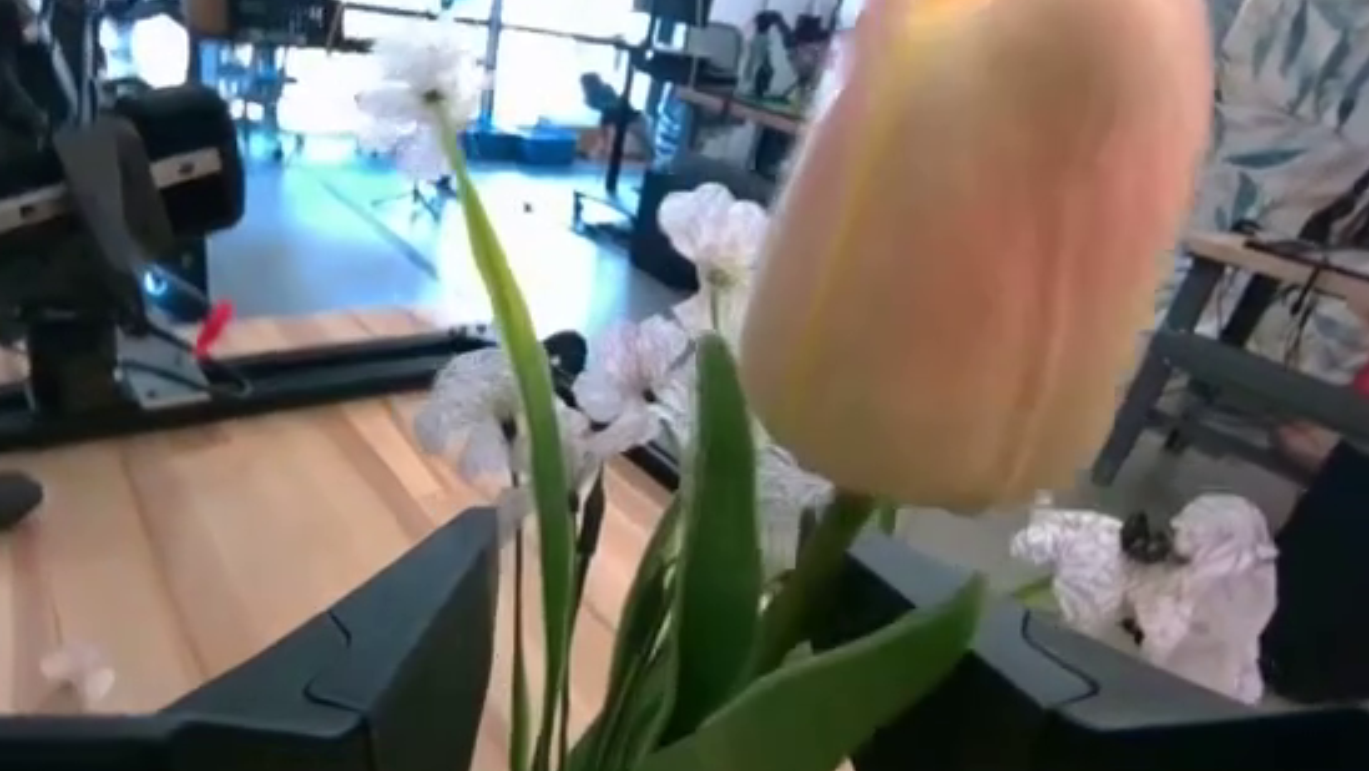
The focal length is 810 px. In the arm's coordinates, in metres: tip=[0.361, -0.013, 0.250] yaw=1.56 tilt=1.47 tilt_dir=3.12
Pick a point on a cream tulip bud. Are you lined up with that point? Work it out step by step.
Cream tulip bud: pixel (971, 245)
Spot straight below the gripper: below the picture
Offset right in the picture ~ 0.011 m
Offset up in the picture ~ -0.029 m, ignoring height (the point only appears above the landing spot because of the viewpoint)
Picture right, in the arm's axes = (cos(yaw), sin(yaw)) = (cos(1.56), sin(1.56)) = (0.011, 1.000)
Picture up, in the arm's axes = (-sin(yaw), cos(yaw)) = (-1.000, 0.011)
Move = offset right * picture right + offset up * picture up = 0.011 * (0.011, 1.000) + (-0.029) * (-1.000, 0.011) = (0.029, 0.011) m
New position = tip + move = (0.361, -0.013) + (0.029, 0.011) = (0.390, -0.002) m
Distance to move = sqrt(0.029**2 + 0.011**2) = 0.031 m
Lined up (within 0.02 m)? 0.031 >= 0.02, so no
